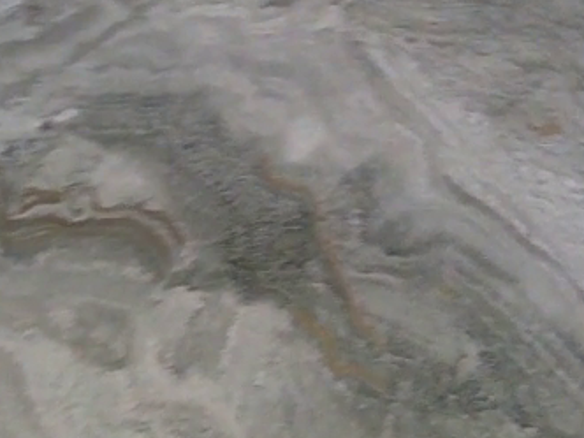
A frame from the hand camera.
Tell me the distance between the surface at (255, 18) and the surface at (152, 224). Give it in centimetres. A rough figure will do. 8
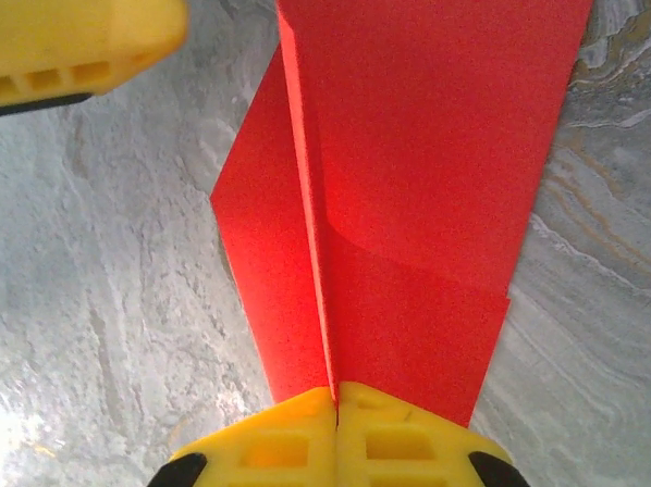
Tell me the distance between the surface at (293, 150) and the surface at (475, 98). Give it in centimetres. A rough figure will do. 6
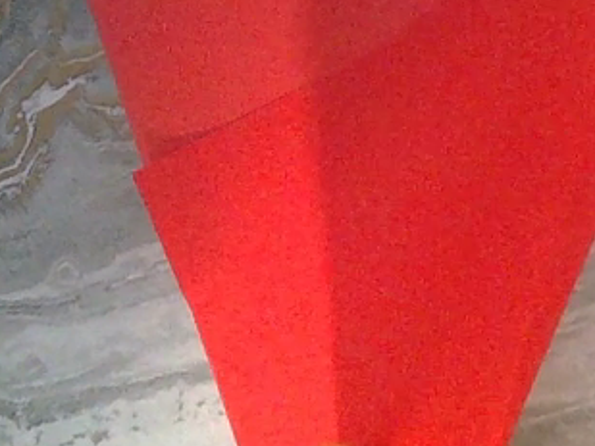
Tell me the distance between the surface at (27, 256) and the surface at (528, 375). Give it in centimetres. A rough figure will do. 8
